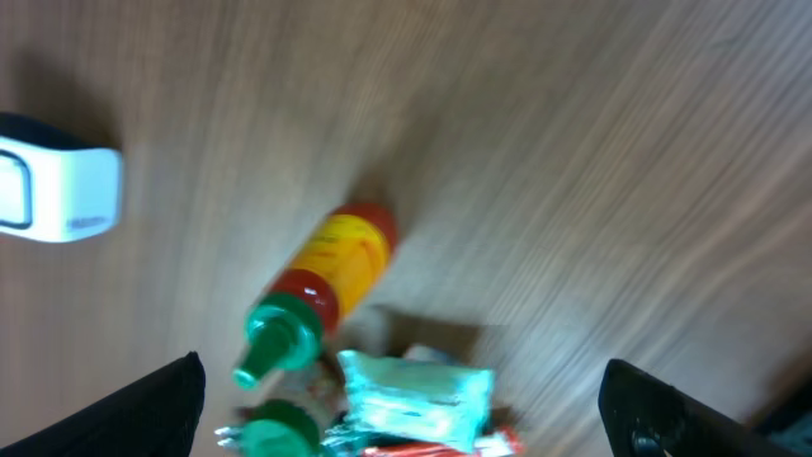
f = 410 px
wrist view, how much up or down to line the jaws with the teal packet at (419, 400)? (in cm) Use signs: + is down.
Answer:
+18
If the hand keeps moving straight where it points, how far until the fingertips are level with the teal packet at (419, 400)? (in cm)
Answer:
16
Left or right of the gripper: the teal packet at (419, 400)?
Answer:
right
